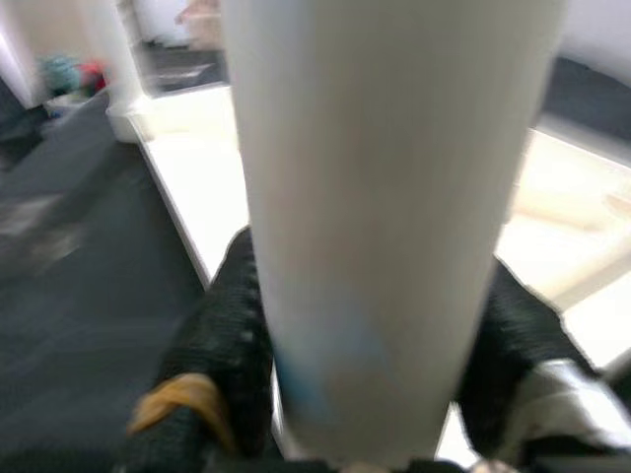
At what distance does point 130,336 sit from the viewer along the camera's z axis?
0.27 metres

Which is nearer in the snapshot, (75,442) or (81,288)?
(75,442)

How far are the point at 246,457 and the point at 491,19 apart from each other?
6.8 cm

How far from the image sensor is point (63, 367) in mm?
253

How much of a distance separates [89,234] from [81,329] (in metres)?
0.12

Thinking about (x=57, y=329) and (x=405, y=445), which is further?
(x=57, y=329)

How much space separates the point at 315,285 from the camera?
0.05 meters

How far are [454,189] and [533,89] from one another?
0.01m

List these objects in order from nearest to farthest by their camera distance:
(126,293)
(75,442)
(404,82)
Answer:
(404,82) < (75,442) < (126,293)

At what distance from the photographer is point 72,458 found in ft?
0.69

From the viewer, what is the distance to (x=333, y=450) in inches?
2.64

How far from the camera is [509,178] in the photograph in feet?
0.18

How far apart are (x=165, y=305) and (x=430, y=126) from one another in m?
0.28

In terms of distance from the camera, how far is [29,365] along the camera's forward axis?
255 mm

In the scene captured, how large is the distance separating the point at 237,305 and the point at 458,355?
34mm

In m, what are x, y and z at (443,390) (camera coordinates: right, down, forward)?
(0.019, 0.025, 0.062)

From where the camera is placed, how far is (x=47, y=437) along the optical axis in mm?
218

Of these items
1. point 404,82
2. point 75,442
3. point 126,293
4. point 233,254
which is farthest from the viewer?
point 126,293

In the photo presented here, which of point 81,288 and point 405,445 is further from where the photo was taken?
point 81,288

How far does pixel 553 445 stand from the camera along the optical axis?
0.205 ft

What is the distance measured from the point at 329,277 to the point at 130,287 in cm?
29.5

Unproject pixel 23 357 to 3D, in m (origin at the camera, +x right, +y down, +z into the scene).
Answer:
(-0.193, 0.083, 0.261)

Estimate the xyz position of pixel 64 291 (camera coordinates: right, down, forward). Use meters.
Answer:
(-0.196, 0.047, 0.308)
